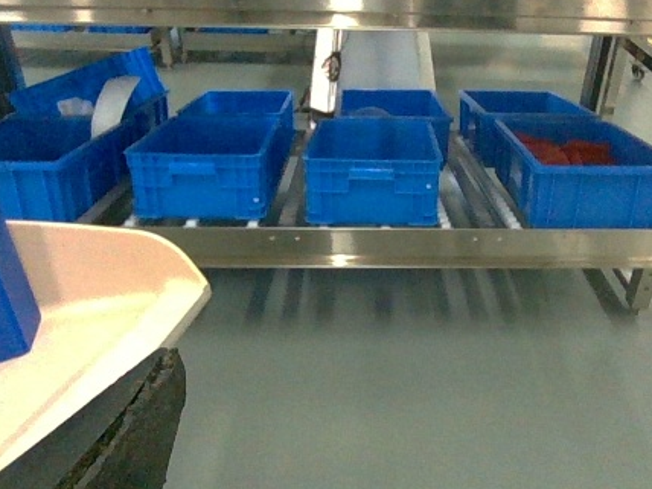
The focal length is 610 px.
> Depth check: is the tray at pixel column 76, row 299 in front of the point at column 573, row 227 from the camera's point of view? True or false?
true
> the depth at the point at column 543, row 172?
about 130.1 cm
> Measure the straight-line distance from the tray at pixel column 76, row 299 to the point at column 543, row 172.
about 116.6 cm
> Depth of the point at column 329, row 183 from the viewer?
about 137.5 cm
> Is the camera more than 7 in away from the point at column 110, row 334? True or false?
true
